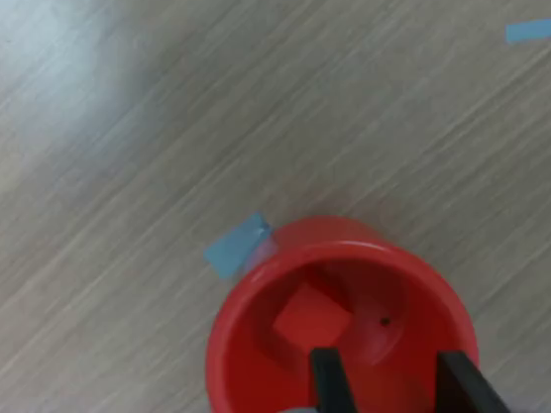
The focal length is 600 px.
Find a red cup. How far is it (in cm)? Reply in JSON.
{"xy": [338, 288], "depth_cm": 27.4}
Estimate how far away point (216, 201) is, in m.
0.279
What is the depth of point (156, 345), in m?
0.291
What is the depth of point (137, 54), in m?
0.268
